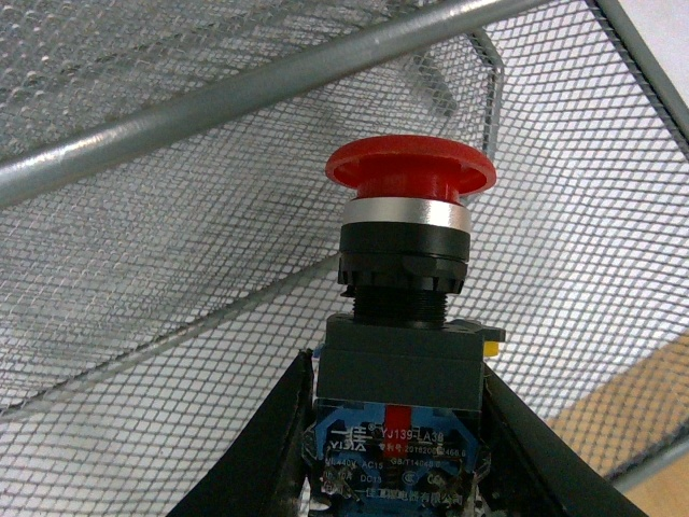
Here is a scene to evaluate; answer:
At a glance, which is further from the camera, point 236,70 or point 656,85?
point 656,85

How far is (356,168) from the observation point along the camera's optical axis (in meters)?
0.088

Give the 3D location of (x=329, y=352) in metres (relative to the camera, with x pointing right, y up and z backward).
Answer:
(-0.003, -0.016, -0.080)

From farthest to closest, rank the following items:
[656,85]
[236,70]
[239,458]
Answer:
[656,85] > [236,70] > [239,458]

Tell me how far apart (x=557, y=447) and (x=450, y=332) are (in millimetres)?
26

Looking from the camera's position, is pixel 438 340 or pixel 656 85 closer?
pixel 438 340

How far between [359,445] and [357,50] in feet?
0.261

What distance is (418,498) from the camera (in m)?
0.077

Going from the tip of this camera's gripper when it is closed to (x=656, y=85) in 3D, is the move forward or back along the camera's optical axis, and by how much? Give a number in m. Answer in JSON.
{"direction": "forward", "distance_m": 0.028}

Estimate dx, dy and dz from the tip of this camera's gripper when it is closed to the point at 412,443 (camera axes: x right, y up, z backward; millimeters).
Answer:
(3, -11, 25)

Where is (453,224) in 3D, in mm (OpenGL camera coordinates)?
(21, 8, -82)

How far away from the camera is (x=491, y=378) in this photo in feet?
0.299

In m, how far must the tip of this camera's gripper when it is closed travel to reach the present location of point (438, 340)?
0.026

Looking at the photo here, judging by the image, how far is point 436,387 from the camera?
0.253 feet

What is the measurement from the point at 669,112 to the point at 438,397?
0.122 metres

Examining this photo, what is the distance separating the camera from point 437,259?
80 mm

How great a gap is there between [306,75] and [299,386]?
0.065 metres

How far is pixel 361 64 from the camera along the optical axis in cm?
9.3

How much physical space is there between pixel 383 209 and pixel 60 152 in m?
0.066

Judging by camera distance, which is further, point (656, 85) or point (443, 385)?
point (656, 85)

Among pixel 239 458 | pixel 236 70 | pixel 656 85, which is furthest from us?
pixel 656 85

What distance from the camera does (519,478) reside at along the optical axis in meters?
0.073

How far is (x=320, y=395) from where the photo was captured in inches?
3.10

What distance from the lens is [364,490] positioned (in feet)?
0.255

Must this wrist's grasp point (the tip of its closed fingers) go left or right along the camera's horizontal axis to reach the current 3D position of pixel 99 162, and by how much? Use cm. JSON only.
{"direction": "left", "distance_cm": 6.0}

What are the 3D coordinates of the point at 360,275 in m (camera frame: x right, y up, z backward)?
(0.003, -0.002, -0.083)
